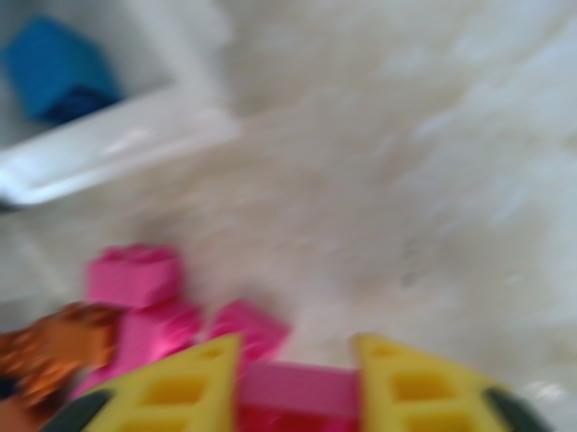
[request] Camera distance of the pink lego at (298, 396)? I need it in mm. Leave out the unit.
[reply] 78
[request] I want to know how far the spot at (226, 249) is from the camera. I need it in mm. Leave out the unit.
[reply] 176
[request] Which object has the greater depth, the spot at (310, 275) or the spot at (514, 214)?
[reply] spot at (310, 275)
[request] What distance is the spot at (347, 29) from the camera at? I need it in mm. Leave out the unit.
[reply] 157
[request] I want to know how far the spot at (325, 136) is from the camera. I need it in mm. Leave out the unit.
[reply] 161
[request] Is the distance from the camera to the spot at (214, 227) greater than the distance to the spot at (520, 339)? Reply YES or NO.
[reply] YES
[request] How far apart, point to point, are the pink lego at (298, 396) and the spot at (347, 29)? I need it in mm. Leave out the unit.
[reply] 150
